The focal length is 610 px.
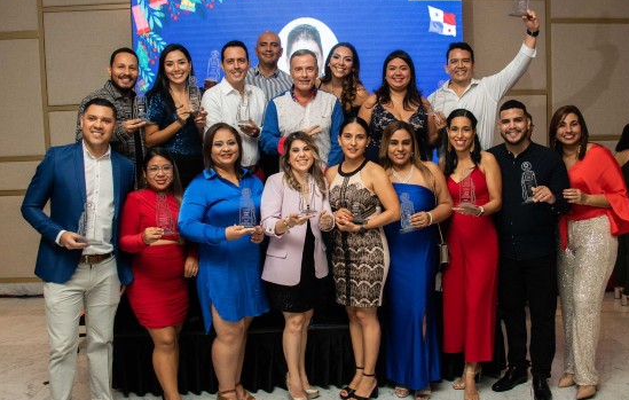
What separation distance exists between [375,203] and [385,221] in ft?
0.42

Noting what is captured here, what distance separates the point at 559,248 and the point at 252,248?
1680mm

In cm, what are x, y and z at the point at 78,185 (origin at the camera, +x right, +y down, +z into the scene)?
(-111, -7, 286)

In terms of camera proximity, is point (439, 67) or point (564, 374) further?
point (439, 67)

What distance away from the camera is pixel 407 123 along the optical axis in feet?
10.8

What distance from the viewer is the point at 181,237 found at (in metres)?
3.12

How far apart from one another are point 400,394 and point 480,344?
0.53 m

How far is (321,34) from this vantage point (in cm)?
538

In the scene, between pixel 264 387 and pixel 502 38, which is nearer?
pixel 264 387

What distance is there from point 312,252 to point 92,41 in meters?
3.77

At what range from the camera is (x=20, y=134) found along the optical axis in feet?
19.4

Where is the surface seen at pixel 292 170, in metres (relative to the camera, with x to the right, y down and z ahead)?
(-0.11, -0.16, 3.16)

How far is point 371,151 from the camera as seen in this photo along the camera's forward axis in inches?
143

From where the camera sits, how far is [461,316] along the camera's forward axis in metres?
3.35

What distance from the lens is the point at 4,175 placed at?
597 centimetres

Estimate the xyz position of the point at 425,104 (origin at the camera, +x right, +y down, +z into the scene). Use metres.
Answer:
(0.68, -0.58, 3.71)

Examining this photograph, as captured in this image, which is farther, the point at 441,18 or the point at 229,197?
the point at 441,18

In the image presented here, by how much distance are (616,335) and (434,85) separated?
99.0 inches

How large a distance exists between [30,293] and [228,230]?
4.16m

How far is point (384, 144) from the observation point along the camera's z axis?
3.24m

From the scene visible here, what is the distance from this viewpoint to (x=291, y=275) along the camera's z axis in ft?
10.1
